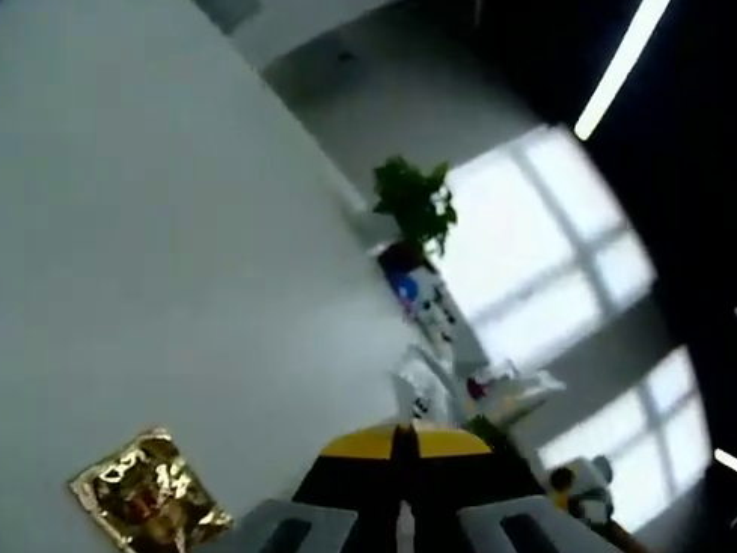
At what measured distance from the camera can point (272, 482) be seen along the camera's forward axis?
6.28 inches

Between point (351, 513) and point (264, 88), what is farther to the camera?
point (264, 88)

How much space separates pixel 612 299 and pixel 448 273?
133.4 centimetres

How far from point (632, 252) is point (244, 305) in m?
2.760

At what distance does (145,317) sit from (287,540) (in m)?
0.152

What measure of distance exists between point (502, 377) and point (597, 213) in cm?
253.9

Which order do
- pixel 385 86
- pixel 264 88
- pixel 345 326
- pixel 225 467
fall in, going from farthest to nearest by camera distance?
pixel 385 86 > pixel 264 88 > pixel 345 326 > pixel 225 467

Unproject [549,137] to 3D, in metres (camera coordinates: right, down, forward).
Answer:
(1.495, -1.190, 2.208)

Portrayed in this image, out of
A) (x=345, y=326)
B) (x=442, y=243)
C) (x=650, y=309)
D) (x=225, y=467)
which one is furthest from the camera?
(x=650, y=309)

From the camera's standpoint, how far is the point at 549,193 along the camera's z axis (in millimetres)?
2174

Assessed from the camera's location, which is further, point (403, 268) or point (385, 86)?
point (385, 86)

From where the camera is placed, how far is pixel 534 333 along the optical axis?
2078 millimetres

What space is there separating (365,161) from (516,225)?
128.9 cm

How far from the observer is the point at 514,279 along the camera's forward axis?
85.73 inches

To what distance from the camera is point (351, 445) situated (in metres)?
0.090

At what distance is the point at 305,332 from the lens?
327 millimetres

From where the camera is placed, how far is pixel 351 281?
613 mm

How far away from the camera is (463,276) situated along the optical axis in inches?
90.09

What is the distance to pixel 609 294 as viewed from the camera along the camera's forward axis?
193.5cm

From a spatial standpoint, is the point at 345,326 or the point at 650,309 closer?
the point at 345,326

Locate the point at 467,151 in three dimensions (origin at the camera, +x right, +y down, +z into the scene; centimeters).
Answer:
(77.6, -100.4, 233.4)

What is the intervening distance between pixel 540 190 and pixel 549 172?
19.4 cm

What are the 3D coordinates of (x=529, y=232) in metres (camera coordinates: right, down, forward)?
(1.207, -0.339, 2.186)
